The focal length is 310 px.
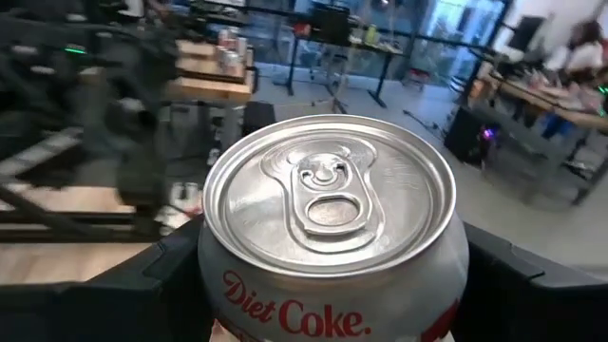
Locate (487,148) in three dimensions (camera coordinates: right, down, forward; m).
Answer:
(2.005, -0.211, 3.293)

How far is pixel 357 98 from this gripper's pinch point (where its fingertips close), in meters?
4.425

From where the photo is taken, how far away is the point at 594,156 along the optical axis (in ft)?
10.502

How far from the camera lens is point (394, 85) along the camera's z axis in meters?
5.024

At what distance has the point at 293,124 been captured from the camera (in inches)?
3.65

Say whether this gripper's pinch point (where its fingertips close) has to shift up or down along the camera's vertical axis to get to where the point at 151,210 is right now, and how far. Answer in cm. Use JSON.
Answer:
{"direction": "down", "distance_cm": 6.9}

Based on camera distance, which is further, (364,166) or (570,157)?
(570,157)

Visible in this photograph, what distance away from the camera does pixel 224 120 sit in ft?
5.532

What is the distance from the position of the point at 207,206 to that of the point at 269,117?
7.612 ft

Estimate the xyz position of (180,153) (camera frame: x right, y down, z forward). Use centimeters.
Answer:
(-87.5, -10.7, 222.8)

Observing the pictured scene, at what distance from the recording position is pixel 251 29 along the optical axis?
421.6 cm

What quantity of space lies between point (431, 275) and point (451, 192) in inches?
0.77

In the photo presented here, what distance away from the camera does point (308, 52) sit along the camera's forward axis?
14.337 ft

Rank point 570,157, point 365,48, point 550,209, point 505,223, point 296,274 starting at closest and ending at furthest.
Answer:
1. point 296,274
2. point 505,223
3. point 550,209
4. point 570,157
5. point 365,48

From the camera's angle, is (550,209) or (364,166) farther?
(550,209)

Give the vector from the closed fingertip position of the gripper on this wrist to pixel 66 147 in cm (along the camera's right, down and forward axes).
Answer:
(-20.0, -3.5, 13.5)

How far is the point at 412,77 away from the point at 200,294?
5164 millimetres

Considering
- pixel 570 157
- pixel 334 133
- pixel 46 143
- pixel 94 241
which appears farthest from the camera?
pixel 570 157

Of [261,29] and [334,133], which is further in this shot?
[261,29]

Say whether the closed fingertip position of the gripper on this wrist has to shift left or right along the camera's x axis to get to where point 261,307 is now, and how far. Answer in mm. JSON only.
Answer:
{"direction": "left", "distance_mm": 19}

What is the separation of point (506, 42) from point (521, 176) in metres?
1.735

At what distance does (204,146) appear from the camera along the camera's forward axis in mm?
2344

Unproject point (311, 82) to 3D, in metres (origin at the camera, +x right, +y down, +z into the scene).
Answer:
(0.142, -1.304, 4.668)

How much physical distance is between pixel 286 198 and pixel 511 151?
4074 mm

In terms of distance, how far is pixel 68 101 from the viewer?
0.809 feet

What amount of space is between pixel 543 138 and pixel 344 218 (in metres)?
3.924

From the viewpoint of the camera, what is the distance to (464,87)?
14.886 feet
